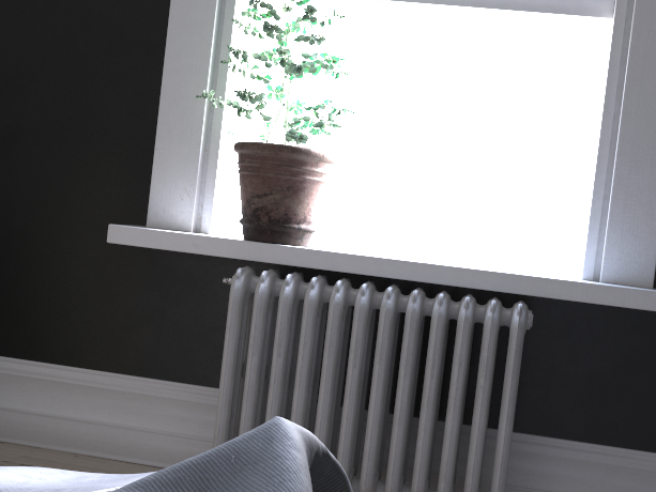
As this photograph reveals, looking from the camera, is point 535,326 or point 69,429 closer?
point 535,326

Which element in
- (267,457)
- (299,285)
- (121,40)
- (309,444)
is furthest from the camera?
(121,40)

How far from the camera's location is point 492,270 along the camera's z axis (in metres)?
3.23

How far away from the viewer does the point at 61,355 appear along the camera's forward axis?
3.80m

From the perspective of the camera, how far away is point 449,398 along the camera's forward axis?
310 cm

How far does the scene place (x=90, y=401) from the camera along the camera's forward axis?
3.75 meters

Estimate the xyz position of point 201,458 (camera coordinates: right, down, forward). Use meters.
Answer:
(-0.11, 0.19, 0.84)

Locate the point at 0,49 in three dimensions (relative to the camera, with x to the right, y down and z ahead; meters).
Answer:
(-1.29, -0.78, 3.85)

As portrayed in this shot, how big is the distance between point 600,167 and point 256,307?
128 cm

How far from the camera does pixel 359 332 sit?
3.15 m

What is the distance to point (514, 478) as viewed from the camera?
340cm

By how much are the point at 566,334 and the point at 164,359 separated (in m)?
1.53

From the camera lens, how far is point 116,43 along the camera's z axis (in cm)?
375

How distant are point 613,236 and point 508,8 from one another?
2.95ft

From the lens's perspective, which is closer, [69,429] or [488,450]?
[488,450]

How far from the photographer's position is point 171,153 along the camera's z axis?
140 inches

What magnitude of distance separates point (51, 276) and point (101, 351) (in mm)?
357

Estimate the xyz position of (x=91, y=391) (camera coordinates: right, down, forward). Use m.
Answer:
(-0.92, 0.57, 3.75)

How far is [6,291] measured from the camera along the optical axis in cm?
385

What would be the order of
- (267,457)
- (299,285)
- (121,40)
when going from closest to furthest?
(267,457), (299,285), (121,40)

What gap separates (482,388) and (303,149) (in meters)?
1.01

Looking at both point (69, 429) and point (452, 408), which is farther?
point (69, 429)

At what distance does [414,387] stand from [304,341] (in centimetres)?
44
